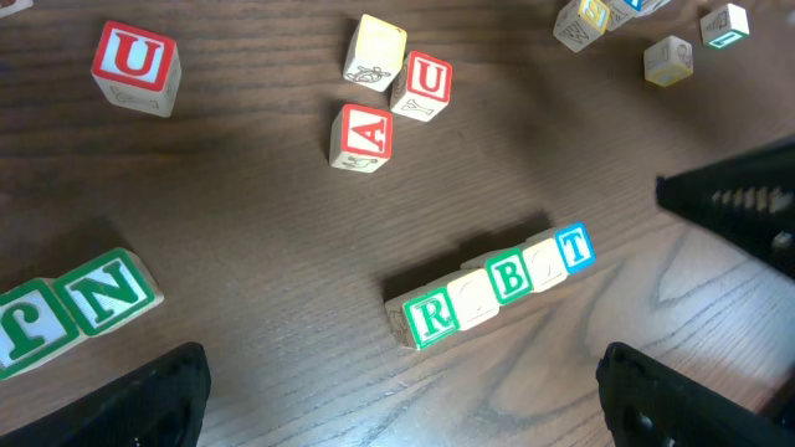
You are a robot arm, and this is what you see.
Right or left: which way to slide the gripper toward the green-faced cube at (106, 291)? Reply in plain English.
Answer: Left for the green-faced cube at (106, 291).
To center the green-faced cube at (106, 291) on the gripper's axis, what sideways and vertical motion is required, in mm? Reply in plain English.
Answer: It's 127 mm to the left and 30 mm down.
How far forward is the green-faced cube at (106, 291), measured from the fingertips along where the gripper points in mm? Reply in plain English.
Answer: Roughly 72 mm.
